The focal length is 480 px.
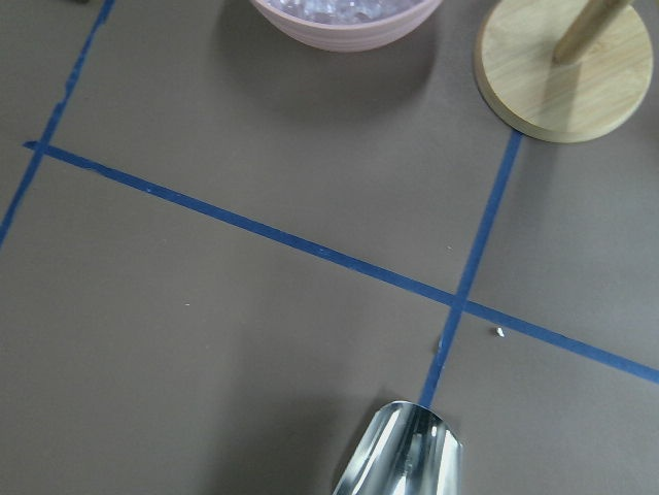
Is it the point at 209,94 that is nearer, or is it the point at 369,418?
the point at 369,418

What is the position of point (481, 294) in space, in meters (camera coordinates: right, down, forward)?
(0.125, 0.040, 0.394)

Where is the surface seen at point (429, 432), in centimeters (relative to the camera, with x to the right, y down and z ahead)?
(7.7, 14.5, 37.0)

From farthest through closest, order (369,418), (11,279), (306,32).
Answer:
(11,279)
(369,418)
(306,32)

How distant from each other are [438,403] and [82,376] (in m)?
0.297

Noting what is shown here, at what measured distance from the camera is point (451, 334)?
0.391 meters

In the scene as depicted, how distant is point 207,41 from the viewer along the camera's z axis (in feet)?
1.453

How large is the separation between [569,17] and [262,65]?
0.898 ft

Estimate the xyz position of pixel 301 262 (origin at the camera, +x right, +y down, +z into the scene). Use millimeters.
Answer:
(-25, 14, 407)

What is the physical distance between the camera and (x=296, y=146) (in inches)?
16.64

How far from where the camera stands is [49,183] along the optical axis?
1.413 feet

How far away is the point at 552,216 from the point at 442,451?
21.2 centimetres

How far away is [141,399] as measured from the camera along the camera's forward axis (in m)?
0.396

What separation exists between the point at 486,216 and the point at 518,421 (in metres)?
0.167

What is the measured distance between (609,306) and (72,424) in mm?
453

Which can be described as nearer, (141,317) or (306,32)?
(306,32)

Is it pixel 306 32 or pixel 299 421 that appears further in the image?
pixel 299 421

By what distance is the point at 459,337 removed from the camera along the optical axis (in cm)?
39.0

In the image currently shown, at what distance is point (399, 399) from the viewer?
38.5 centimetres

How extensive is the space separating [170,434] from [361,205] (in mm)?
248

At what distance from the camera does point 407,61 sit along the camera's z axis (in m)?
0.428

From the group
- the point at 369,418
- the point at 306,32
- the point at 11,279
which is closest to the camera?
the point at 306,32

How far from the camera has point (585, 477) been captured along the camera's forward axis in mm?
369
